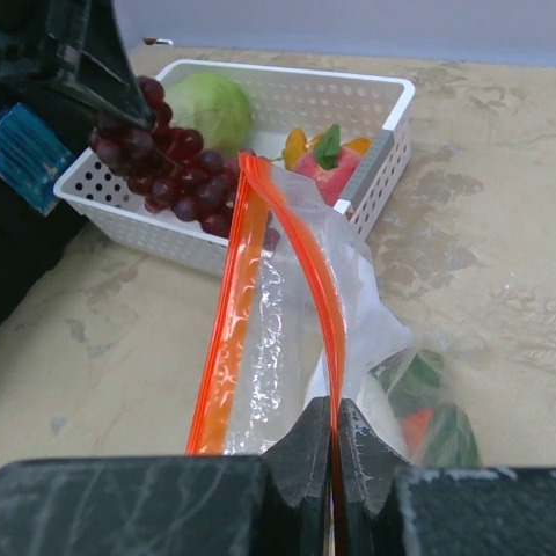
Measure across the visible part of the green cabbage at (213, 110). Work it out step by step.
True size ~ 8.3 cm
Edge pixels: (175, 83), (247, 134)
Size in pixels = sqrt((247 - 175)**2 + (134 - 83)**2) = 88 px
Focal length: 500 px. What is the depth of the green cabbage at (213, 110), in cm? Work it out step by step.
Depth = focal length * true size / size in pixels = 500 * 8.3 / 88 = 47.2 cm
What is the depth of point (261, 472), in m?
0.03
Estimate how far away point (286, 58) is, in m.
0.67
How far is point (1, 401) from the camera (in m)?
0.45
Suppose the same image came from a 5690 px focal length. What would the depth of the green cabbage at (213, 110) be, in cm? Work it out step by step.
Depth = focal length * true size / size in pixels = 5690 * 8.3 / 88 = 536.7 cm
